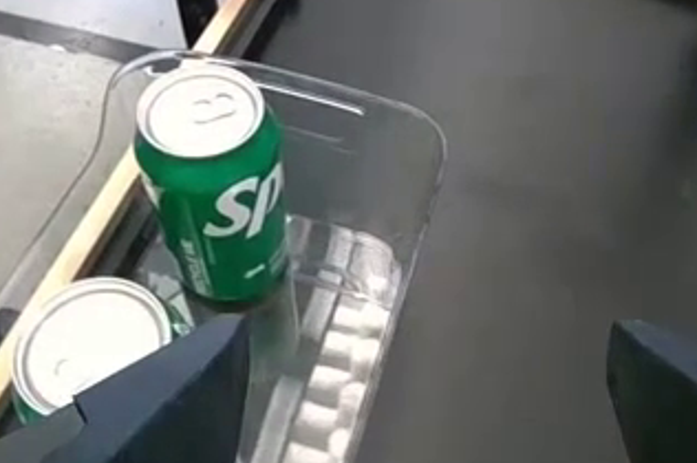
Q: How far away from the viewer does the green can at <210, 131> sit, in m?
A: Approximately 0.303 m.
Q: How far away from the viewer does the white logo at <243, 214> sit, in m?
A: Approximately 0.325 m.
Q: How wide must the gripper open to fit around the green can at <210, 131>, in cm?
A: Approximately 6.0 cm.
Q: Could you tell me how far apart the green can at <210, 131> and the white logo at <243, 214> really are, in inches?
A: Approximately 1.7 in.
